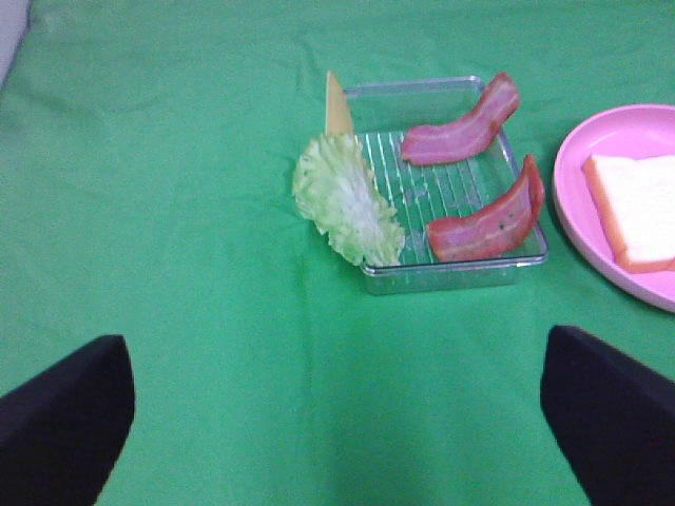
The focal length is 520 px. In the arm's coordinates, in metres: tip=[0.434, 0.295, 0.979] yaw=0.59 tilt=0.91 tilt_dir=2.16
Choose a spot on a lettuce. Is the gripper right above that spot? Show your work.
Lettuce: pixel (335, 195)
Going straight down, the gripper lands at: (324, 483)
Gap right in the image ≈ 0.005 m
Gap up in the image ≈ 0.181 m
Image right, in the arm's axes = (cos(yaw), sin(yaw)) = (cos(0.59), sin(0.59)) = (0.831, 0.556)
Image up, in the arm's axes = (-sin(yaw), cos(yaw)) = (-0.556, 0.831)
Move = gap right × image right + gap up × image up = 0.005 × (0.831, 0.556) + 0.181 × (-0.556, 0.831) = (-0.096, 0.153) m
New position = tip + move = (0.434, 0.295) + (-0.096, 0.153) = (0.338, 0.448) m
Length of the move = √((-0.096)² + 0.153²) = 0.181 m
Lined up (within 0.02 m)? 0.181 ≥ 0.02, so no
